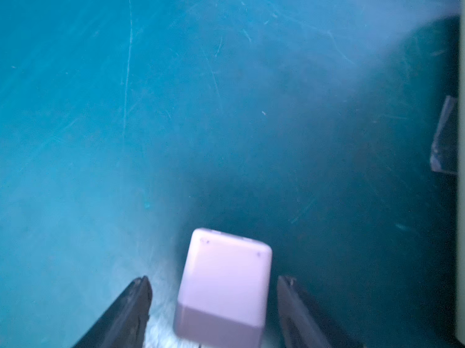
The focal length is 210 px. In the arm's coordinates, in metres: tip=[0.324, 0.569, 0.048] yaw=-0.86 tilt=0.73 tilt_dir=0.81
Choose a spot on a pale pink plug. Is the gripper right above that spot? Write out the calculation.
Pale pink plug: at (225, 288)
Going straight down, the gripper lands at: (217, 300)
Gap right in the image: about 0.003 m
Gap up in the image: about 0.007 m
Image right, in the arm's axes = (cos(yaw), sin(yaw)) = (cos(-0.86), sin(-0.86)) = (0.652, -0.758)
Image up, in the arm's axes = (-sin(yaw), cos(yaw)) = (0.758, 0.652)
Move = gap right * image right + gap up * image up = 0.003 * (0.652, -0.758) + 0.007 * (0.758, 0.652) = (0.007, 0.002) m
New position = tip + move = (0.324, 0.569) + (0.007, 0.002) = (0.331, 0.571) m
Length of the move = sqrt(0.007^2 + 0.002^2) = 0.007 m
Lined up (within 0.02 m)? 0.007 < 0.02, so yes
